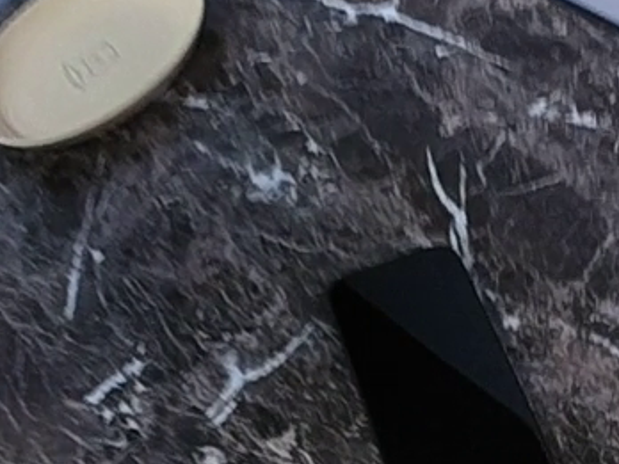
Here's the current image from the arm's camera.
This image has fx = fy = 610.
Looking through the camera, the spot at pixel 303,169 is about 35.7 cm away.
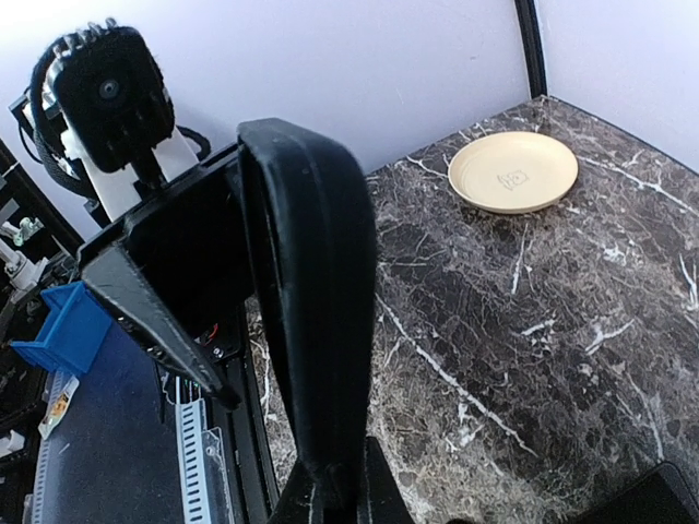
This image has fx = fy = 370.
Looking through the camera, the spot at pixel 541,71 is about 65.6 cm away.
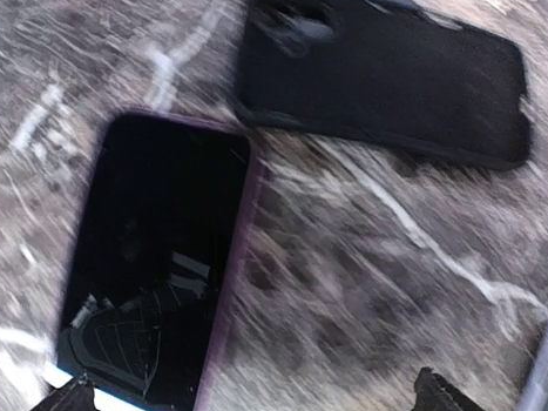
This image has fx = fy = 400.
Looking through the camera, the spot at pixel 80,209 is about 16.5 cm away.
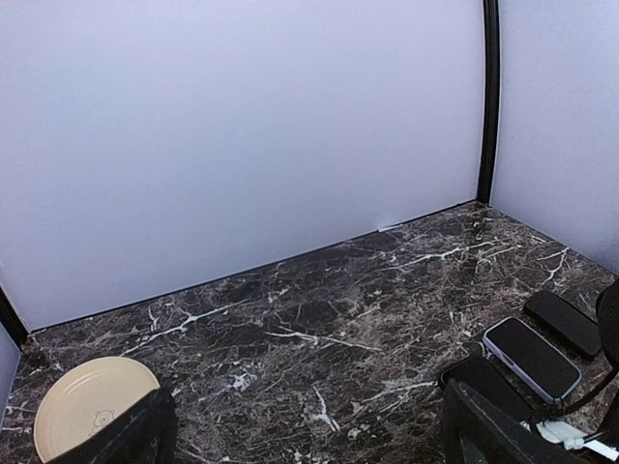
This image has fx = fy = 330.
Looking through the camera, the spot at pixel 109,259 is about 53.4 cm away.
